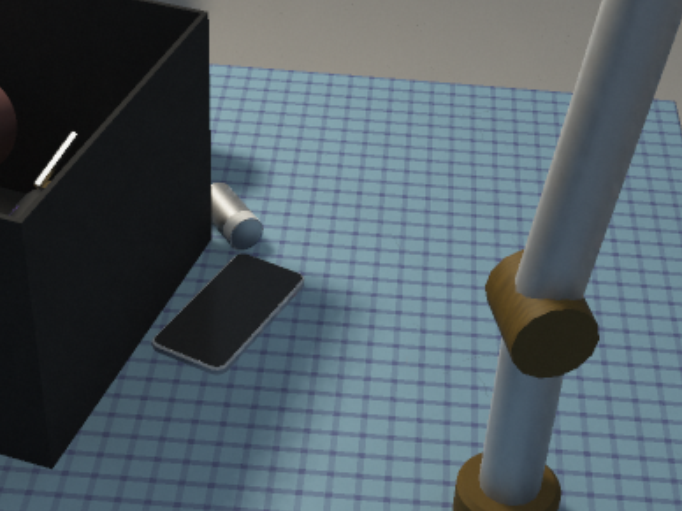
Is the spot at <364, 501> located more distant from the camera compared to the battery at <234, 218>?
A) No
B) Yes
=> A
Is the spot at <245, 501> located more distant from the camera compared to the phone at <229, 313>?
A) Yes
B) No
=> B
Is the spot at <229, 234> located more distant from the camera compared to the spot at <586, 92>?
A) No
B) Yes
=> B
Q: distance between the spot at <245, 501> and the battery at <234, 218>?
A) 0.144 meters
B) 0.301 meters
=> B
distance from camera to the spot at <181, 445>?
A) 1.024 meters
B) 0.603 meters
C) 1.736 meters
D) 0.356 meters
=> A
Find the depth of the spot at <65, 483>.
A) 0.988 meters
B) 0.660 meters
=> A
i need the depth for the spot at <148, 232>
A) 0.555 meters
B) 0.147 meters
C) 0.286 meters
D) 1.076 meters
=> D
